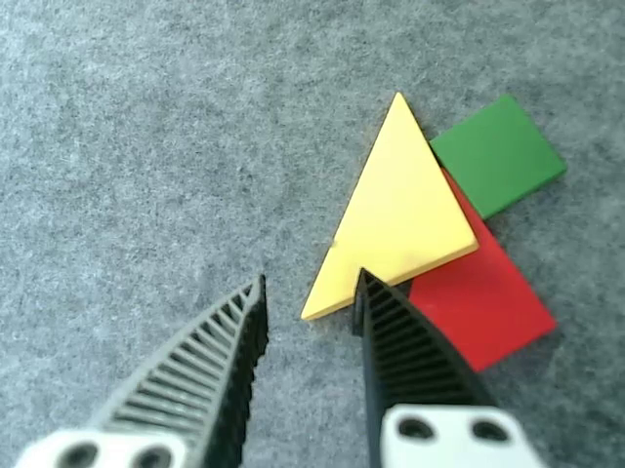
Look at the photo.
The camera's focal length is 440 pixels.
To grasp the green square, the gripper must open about 1.4in.
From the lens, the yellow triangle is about 6.1in away.
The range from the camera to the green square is 6.3in.
